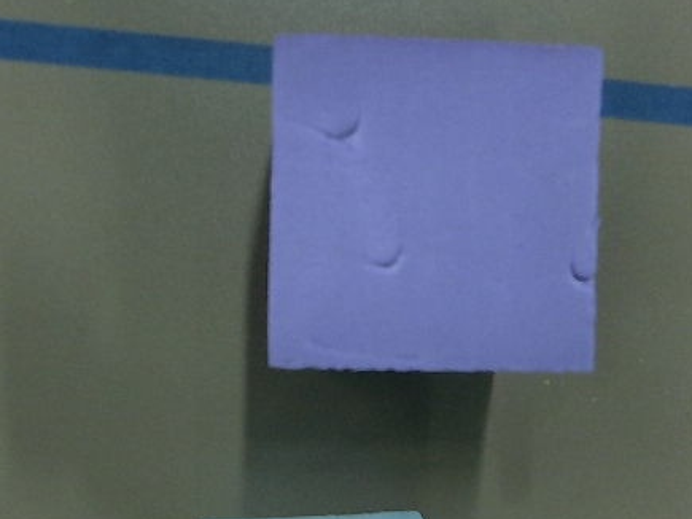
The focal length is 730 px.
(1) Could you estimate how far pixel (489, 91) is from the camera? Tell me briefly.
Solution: From the lens, pixel (489, 91) is about 162mm away.
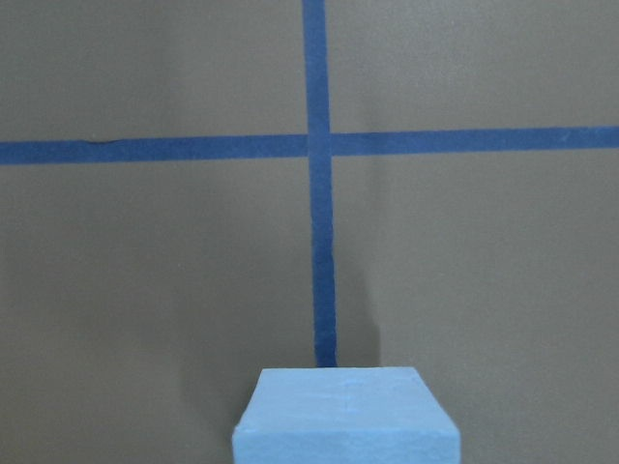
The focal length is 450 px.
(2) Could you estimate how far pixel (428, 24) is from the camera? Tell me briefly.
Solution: From the lens, pixel (428, 24) is about 193mm away.
